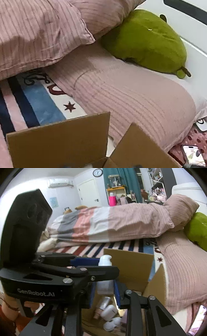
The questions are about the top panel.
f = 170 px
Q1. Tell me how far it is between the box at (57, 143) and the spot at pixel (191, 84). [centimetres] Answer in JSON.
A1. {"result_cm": 61.8}

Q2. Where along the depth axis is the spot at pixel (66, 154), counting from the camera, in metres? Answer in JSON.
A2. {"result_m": 0.181}

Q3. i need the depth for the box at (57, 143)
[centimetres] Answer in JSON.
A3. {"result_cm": 17.0}

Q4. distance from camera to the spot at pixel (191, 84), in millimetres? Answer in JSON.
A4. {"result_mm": 631}

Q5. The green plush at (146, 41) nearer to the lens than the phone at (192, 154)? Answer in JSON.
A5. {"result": false}

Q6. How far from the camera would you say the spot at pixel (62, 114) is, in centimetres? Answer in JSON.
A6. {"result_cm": 43.0}

